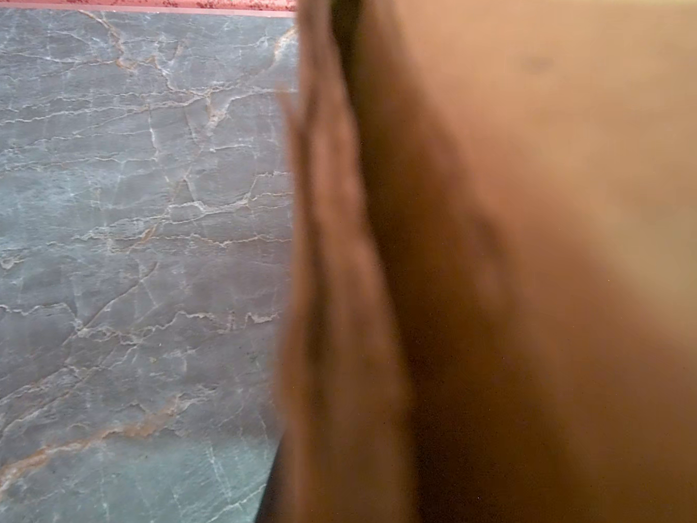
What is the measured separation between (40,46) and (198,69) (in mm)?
109

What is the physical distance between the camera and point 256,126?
0.692ft

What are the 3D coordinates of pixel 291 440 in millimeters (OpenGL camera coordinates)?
(-26, -73, -153)

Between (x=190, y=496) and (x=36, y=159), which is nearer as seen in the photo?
(x=190, y=496)

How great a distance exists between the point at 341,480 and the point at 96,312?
0.458ft

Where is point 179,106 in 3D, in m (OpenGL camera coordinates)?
(-0.108, 0.092, -0.207)

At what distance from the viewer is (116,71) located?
20.8 centimetres

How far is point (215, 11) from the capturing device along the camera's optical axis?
0.238m

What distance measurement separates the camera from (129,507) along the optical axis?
13.9cm

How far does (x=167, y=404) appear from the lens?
15.3 cm

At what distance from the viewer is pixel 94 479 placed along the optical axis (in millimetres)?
139

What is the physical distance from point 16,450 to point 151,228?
109 mm

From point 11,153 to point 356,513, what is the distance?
247 mm

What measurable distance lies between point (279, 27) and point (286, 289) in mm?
182

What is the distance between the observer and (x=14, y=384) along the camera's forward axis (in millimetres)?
144

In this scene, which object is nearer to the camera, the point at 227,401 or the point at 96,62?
the point at 227,401

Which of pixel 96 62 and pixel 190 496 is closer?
pixel 190 496

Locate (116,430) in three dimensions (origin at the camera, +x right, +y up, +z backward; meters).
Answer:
(-0.104, -0.071, -0.146)

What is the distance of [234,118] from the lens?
21.0 cm

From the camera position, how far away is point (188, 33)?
0.228 metres

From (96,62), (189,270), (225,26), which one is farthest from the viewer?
(225,26)

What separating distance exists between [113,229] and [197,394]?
0.313 feet

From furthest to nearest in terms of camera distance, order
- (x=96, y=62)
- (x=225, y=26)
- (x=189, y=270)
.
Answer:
1. (x=225, y=26)
2. (x=96, y=62)
3. (x=189, y=270)
